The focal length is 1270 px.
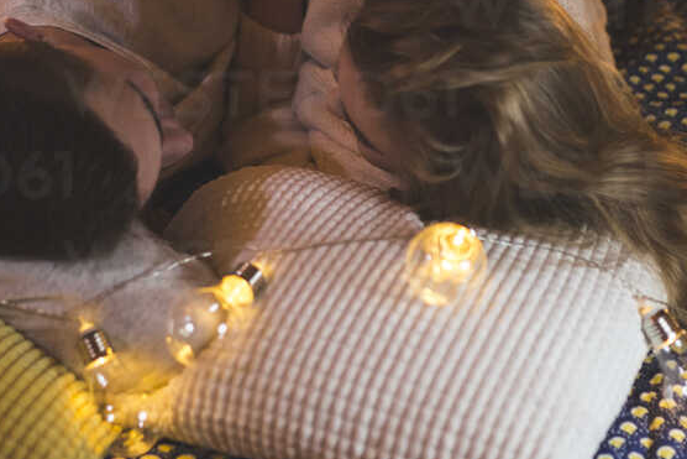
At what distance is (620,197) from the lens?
116 cm

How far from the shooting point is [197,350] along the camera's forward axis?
1.08 meters

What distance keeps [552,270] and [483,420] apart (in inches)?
6.7

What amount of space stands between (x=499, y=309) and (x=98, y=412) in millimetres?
351

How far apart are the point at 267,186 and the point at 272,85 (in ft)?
1.05

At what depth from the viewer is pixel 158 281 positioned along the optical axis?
42.6 inches

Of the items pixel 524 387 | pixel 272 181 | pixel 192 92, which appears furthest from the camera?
pixel 192 92

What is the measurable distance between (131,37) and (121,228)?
0.35 metres

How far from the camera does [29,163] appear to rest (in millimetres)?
958

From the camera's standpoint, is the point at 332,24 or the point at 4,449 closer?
the point at 4,449

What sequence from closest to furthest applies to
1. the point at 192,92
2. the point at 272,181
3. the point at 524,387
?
the point at 524,387 → the point at 272,181 → the point at 192,92

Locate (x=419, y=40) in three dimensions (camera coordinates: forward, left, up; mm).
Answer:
(1116, -67, 167)

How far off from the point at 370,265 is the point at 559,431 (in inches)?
8.4

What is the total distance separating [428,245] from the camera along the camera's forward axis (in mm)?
1074

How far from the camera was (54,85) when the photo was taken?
984mm

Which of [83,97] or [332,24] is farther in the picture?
[332,24]

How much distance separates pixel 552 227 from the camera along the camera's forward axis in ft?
3.75

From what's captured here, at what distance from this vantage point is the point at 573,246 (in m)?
1.13

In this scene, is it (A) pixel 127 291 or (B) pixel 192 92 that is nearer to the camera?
(A) pixel 127 291

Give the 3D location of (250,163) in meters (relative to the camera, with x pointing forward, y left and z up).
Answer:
(1.40, 0.10, 0.07)

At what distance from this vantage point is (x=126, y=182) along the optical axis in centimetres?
102

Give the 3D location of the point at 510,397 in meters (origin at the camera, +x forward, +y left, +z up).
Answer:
(0.99, -0.13, -0.13)

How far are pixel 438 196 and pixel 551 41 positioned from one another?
174 millimetres
